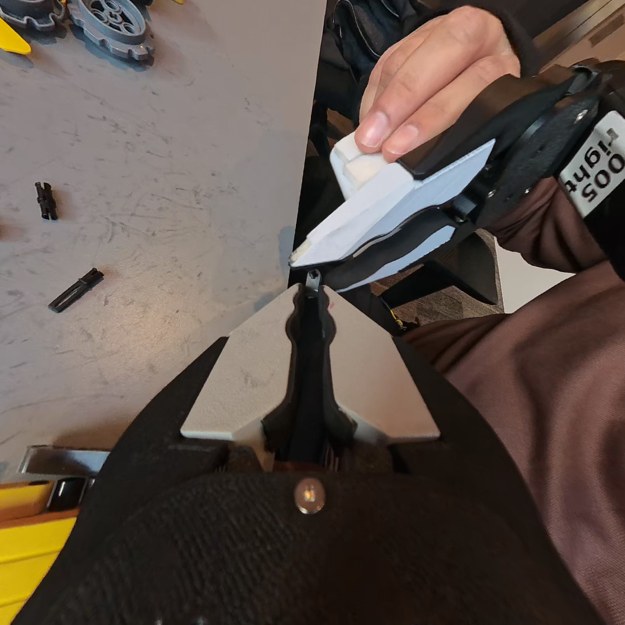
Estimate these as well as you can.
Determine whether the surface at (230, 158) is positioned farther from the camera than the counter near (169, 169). yes
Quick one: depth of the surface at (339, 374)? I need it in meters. Somewhere near 0.080 meters.
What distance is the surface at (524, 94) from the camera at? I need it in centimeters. It's 9.7 centimeters away.
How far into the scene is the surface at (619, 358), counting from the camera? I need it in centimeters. Looks like 18.6 centimeters.
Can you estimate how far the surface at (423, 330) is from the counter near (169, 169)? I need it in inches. Best guess: 12.6 inches.
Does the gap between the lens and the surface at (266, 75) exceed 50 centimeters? no
